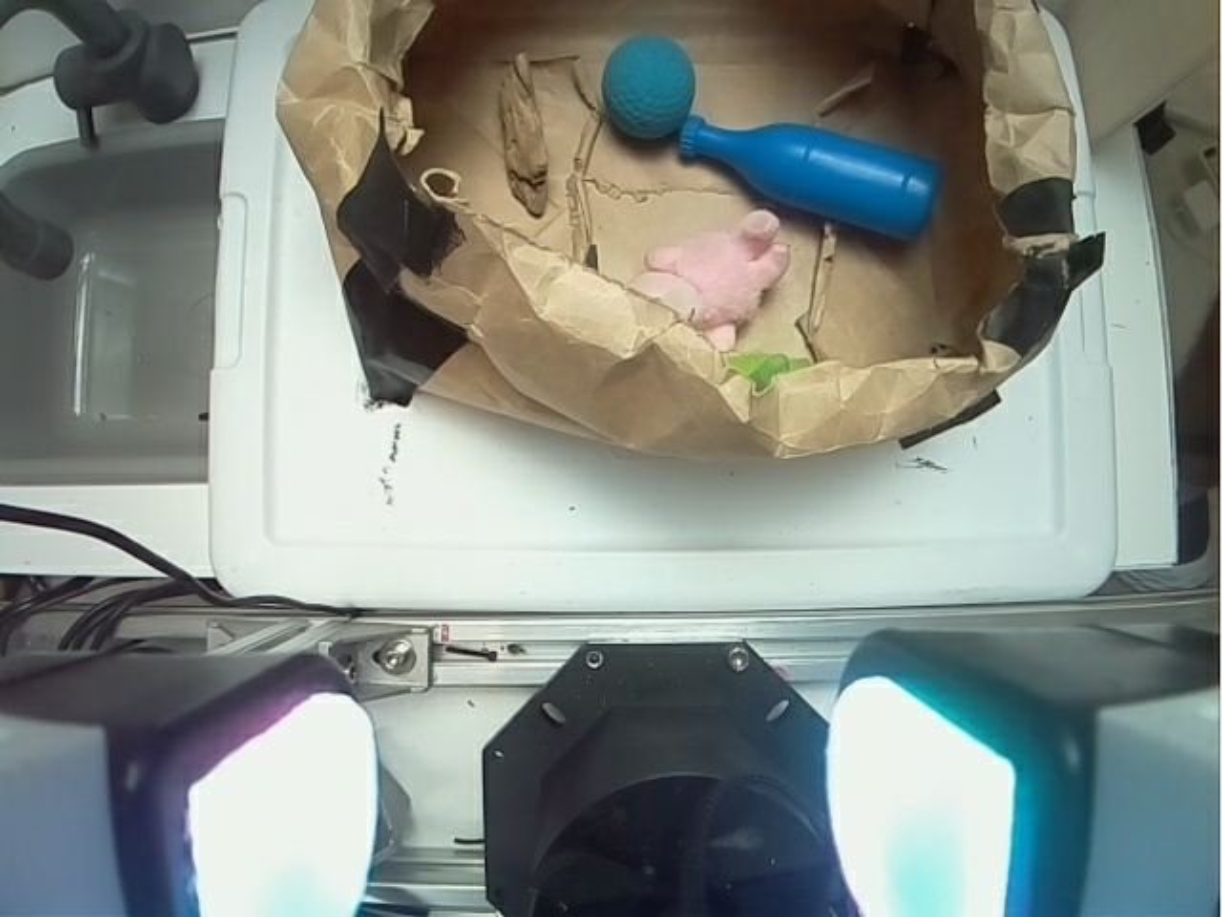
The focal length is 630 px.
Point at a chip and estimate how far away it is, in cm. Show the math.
Pixel: (526, 128)
Opposite edges: (513, 66), (533, 212)
Size in the image = sqrt((533 - 513)^2 + (212 - 66)^2) = 147 px
Actual size ≈ 6.0 cm
Distance from the camera = focal length * actual size / size in the image = 630 * 6.0 / 147 = 25.7 cm
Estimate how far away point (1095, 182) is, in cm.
27.1
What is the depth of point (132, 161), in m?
0.291
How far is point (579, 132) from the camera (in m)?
0.276
